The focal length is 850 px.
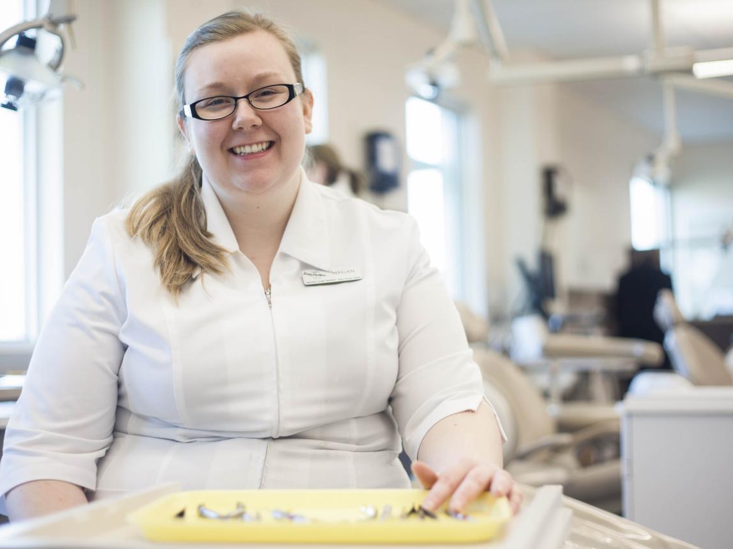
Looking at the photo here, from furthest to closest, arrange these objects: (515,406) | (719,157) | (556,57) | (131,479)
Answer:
(719,157) → (556,57) → (515,406) → (131,479)

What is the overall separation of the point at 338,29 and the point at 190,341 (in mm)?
4030

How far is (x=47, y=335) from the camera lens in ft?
3.81

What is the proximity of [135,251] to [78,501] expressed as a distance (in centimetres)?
35

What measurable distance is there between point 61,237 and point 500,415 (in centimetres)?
168

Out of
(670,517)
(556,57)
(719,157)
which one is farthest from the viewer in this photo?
(719,157)

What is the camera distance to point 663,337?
7294mm

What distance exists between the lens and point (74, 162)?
10.4 feet

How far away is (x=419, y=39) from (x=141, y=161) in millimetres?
2940

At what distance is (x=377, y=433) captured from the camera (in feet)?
4.12

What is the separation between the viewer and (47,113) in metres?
3.08

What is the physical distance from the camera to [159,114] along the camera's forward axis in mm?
3340

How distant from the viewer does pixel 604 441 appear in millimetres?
3249

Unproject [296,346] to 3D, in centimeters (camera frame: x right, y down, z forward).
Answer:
(-10, 10, 117)

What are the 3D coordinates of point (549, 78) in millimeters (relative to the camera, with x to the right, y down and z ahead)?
(635, -683, 2953)

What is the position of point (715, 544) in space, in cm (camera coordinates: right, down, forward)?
(73, 57, 178)

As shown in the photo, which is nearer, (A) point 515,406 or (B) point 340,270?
(B) point 340,270

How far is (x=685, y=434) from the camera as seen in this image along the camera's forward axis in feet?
6.09

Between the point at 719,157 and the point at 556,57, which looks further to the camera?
the point at 719,157

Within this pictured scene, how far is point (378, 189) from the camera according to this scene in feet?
16.8

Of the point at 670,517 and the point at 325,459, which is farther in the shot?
the point at 670,517

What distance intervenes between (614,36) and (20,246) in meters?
4.81

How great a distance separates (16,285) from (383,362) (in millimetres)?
2143
